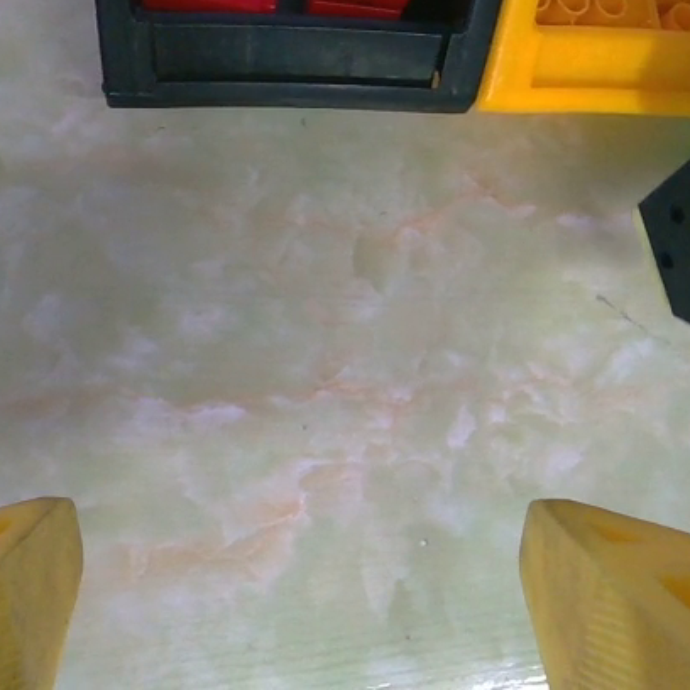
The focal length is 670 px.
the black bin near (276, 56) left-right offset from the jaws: Left 0.4 in
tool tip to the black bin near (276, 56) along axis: 5.6 in
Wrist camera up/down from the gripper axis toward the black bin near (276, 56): Up
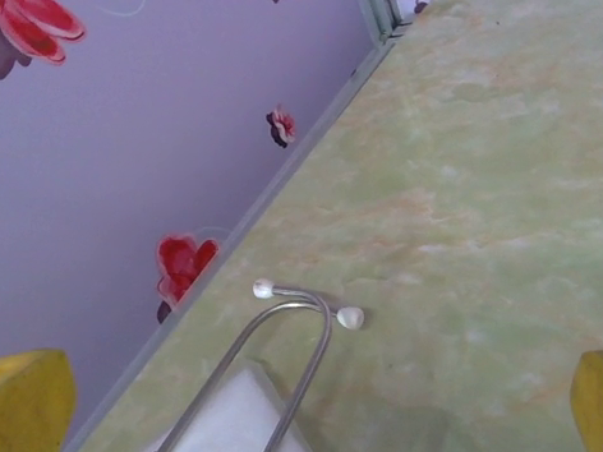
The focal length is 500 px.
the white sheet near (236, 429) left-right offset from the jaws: Left 1.5 in
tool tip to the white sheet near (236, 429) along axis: 3.1 in
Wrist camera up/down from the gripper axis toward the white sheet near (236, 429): Down
